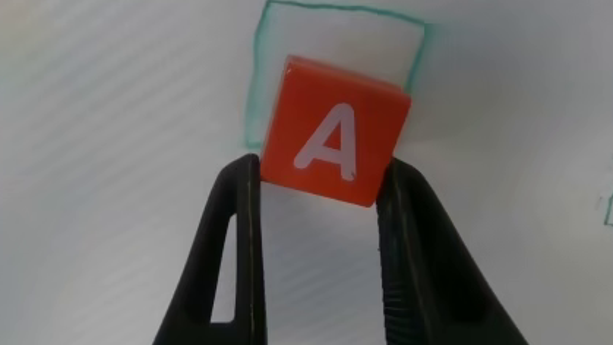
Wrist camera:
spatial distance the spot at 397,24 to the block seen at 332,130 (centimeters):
3.5
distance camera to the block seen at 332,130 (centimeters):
11.2
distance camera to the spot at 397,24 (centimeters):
12.4
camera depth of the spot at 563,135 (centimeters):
13.8
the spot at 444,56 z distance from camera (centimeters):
12.7
